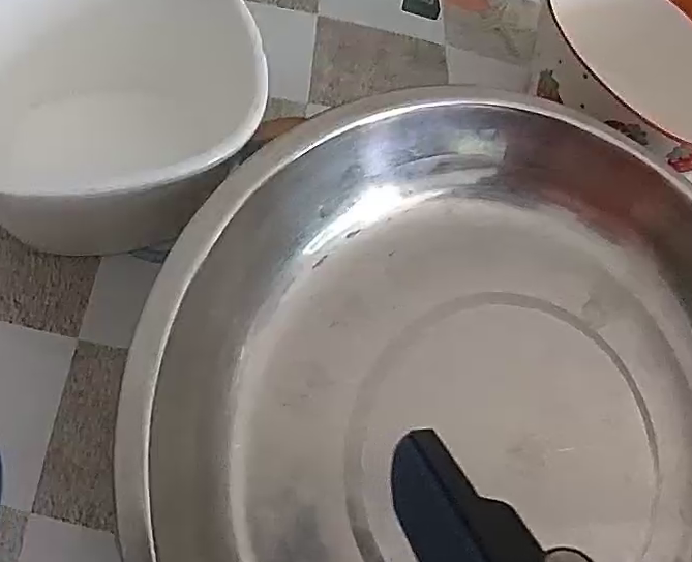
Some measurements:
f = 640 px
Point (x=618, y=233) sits 8.9 inches from the camera.
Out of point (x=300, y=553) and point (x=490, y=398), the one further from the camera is point (x=490, y=398).
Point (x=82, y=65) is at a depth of 9.3 inches.
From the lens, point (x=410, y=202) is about 8.2 inches away.
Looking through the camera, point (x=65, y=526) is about 6.8 inches away.
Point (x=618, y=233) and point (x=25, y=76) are 9.4 inches apart.
